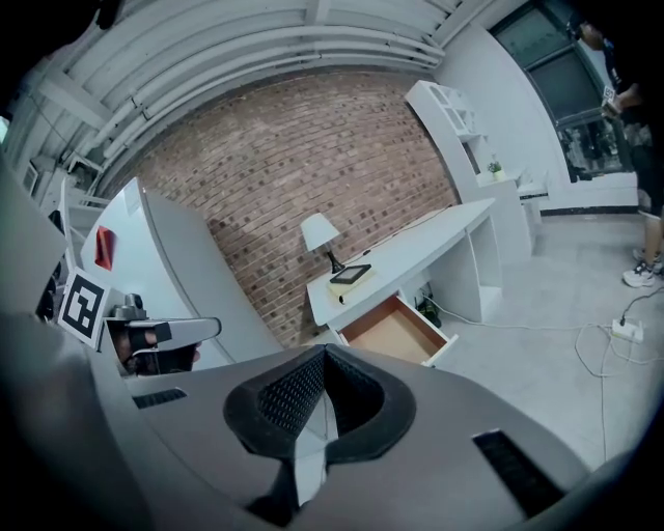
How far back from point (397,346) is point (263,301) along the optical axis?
approx. 445 millimetres

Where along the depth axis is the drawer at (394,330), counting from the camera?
approx. 613 millimetres

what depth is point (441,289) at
approx. 1024 millimetres

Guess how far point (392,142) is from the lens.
approx. 1094 millimetres

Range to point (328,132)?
approx. 975 millimetres

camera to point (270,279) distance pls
approx. 1002 millimetres

